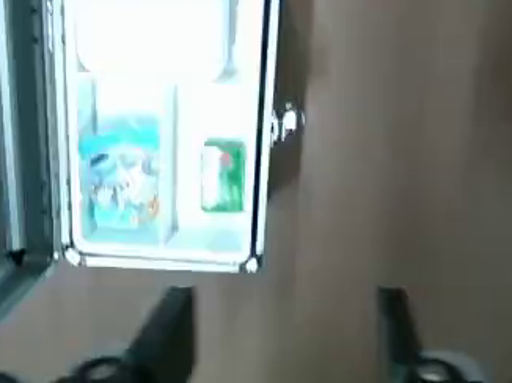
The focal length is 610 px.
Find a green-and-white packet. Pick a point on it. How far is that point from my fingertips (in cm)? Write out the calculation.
Where the fingertips would meet: pixel (287, 316), depth ≈ 15.6 cm
Green-and-white packet: pixel (223, 176), depth ≈ 49.2 cm
Forward = object depth − fingertip depth = 49.2 − 15.6 = 33.6 cm
Right of the fingertips ≈ -6.9 cm
Down from the fingertips ≈ -0.4 cm
Total distance = √(forward² + right² + down²) = √(33.6² + (-6.9)² + (-0.4)²) = 34.3 cm
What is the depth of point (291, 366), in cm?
67.5
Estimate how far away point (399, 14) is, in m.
0.568
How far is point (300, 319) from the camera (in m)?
0.658
